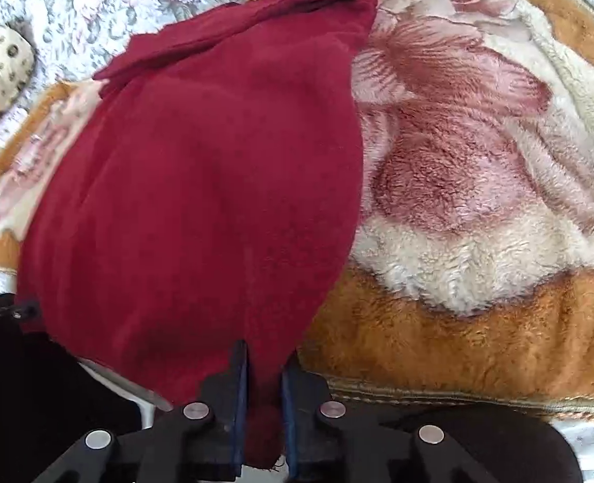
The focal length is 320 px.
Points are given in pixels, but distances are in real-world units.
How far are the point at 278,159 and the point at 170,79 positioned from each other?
187 millimetres

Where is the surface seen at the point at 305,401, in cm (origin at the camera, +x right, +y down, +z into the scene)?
(0.3, 4.5, 8.3)

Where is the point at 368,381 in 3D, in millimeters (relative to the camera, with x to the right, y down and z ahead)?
(30, 56, 118)

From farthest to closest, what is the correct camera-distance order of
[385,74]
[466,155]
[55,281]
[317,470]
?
1. [55,281]
2. [385,74]
3. [466,155]
4. [317,470]

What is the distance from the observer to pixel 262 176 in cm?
14.1

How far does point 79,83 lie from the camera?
1.867 ft

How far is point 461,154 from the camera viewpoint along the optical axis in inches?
4.91

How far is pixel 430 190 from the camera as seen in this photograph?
124 mm

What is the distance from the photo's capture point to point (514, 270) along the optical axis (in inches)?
3.93

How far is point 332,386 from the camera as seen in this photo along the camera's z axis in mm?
125

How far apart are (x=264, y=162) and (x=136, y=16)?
0.566 meters

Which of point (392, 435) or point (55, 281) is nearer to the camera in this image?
point (392, 435)

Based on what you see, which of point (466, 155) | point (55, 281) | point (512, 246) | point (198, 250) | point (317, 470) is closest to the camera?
point (317, 470)

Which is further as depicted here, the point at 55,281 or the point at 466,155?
the point at 55,281

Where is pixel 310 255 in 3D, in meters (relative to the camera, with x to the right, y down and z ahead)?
(0.005, 0.005, 0.120)

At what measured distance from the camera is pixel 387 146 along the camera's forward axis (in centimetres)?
14.3

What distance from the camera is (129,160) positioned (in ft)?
0.681

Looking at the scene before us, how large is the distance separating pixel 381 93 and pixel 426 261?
0.103 meters

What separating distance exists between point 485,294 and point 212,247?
0.121 m

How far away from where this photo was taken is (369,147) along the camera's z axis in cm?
14.7

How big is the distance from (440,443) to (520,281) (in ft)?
0.230

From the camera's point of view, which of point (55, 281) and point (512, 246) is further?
point (55, 281)

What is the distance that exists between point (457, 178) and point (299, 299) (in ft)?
0.271
